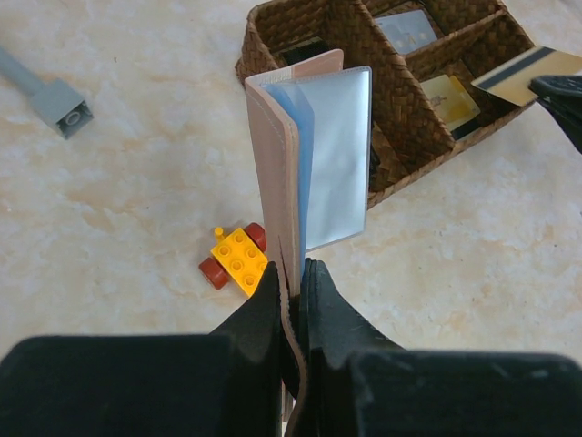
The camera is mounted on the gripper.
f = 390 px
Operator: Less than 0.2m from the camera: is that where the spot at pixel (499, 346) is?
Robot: Nope
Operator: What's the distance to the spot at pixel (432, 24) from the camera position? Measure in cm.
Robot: Around 46.4cm.
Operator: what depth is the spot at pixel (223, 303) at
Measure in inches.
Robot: It's 13.3in away.
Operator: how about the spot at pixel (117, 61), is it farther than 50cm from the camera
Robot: Nope
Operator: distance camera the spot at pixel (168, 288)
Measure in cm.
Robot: Maybe 33.2cm.
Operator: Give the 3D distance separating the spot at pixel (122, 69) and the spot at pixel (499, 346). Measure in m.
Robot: 0.455m
